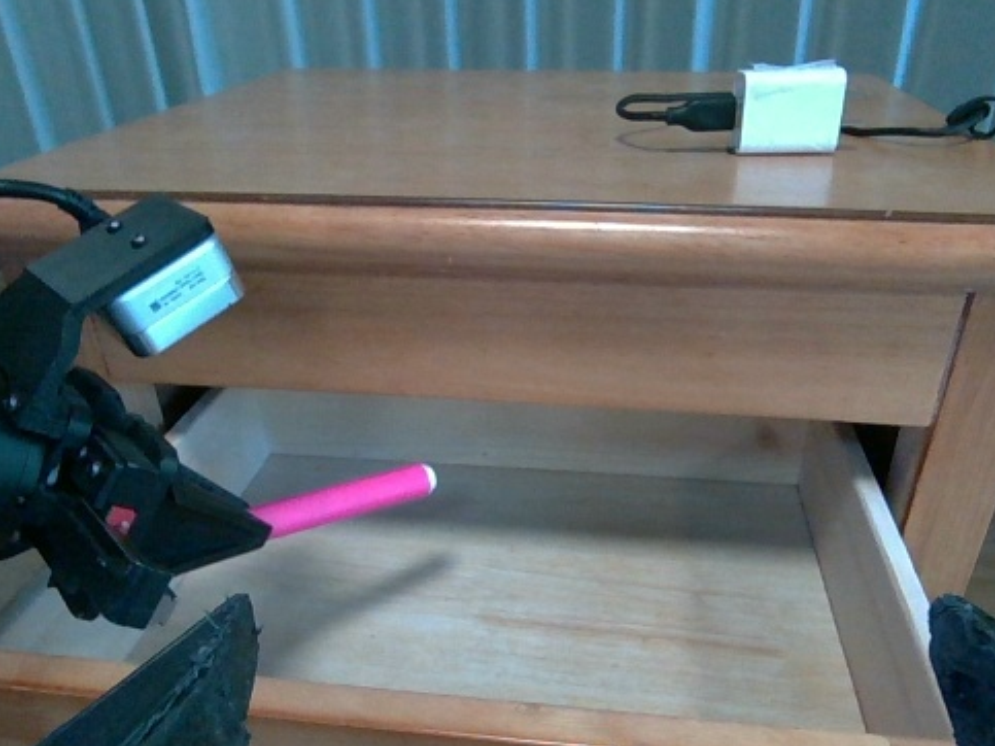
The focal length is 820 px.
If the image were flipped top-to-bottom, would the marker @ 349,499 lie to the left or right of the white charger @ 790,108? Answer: left
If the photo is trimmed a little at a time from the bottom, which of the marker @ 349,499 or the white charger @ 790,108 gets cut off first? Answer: the marker
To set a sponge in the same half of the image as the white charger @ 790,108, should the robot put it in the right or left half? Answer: right
